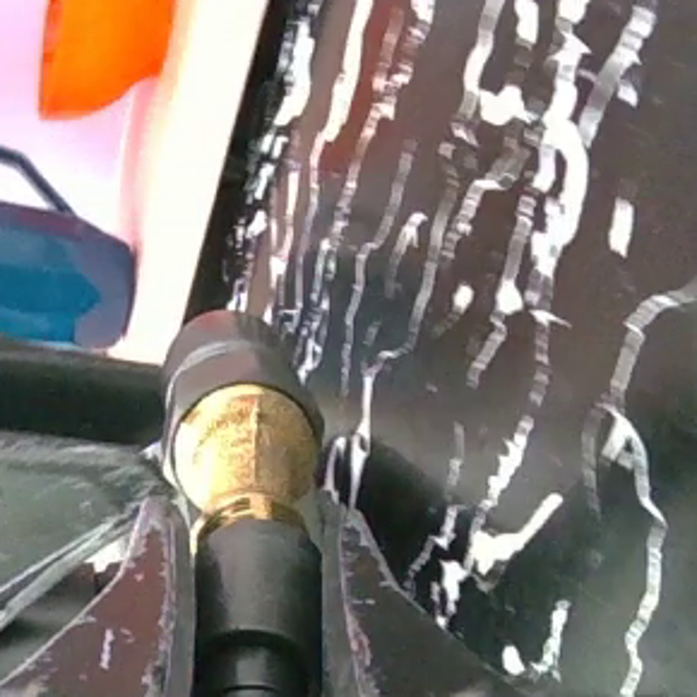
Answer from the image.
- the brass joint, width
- around 21 mm
